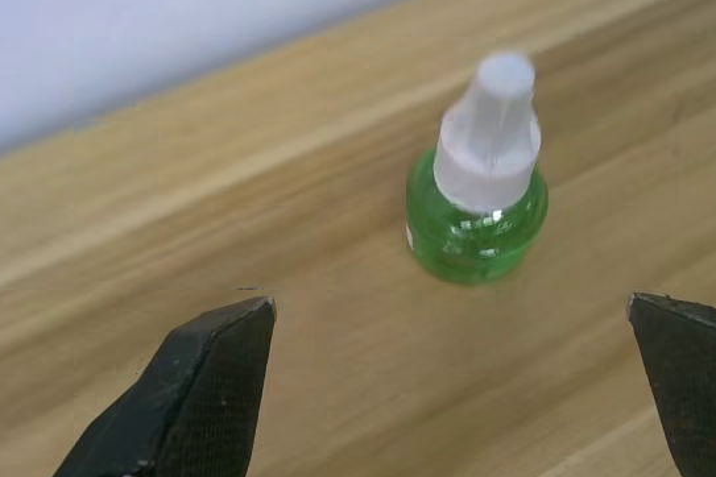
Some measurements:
Which is wider in real life, the white cap located at (488, 144) or the bottle located at (477, 199)?
Answer:
The bottle
Camera directions only: what left/right, up/down and forward/back move takes the white cap located at (488, 144) to the bottle located at (477, 199)? Use metres.
Answer:
0.001 m to the left, 0.012 m down, 0.013 m forward
